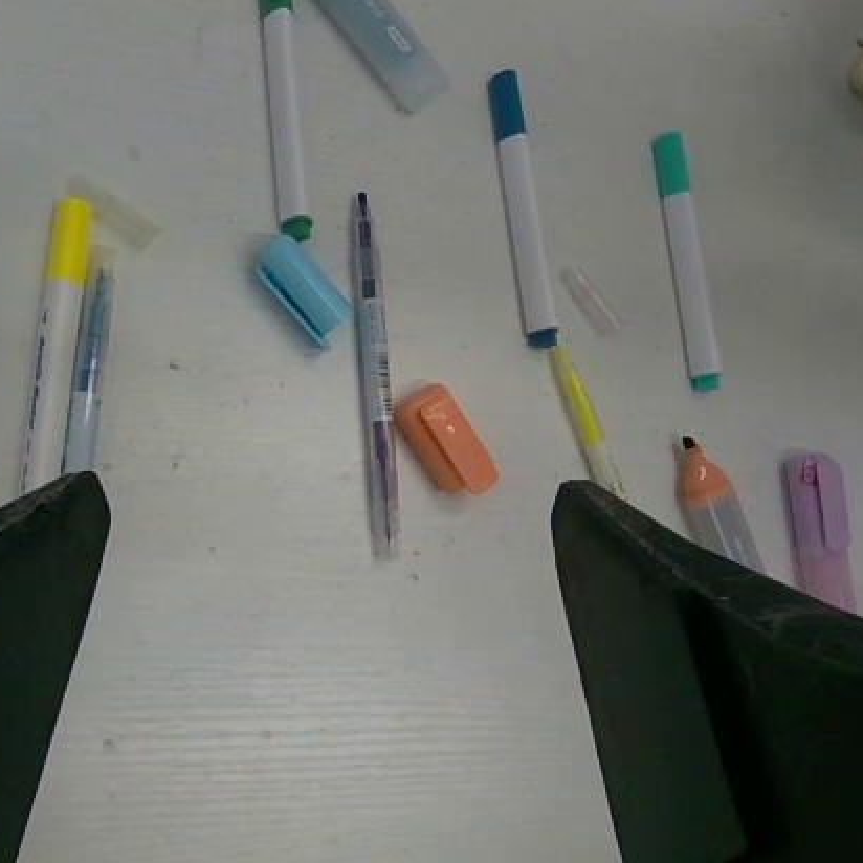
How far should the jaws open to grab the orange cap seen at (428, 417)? ~2.3 centimeters.
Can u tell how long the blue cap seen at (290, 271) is ~3.9 centimeters.
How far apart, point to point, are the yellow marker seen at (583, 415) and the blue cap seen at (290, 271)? ~14.1 centimeters.
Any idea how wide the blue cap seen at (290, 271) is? ~2.0 centimeters.
